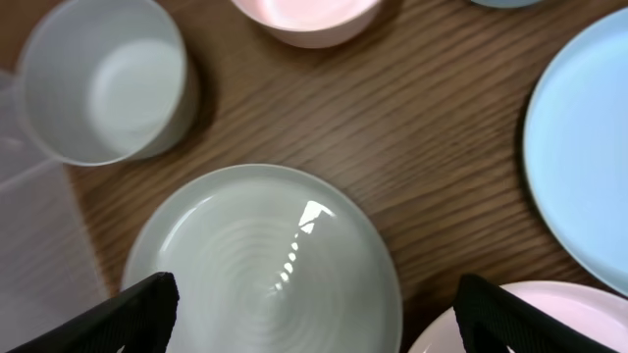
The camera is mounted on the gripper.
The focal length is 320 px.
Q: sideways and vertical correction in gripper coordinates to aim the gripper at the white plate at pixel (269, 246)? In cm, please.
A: 3.0 cm left; 6.9 cm down
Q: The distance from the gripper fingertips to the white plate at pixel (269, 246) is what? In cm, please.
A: around 13.5 cm
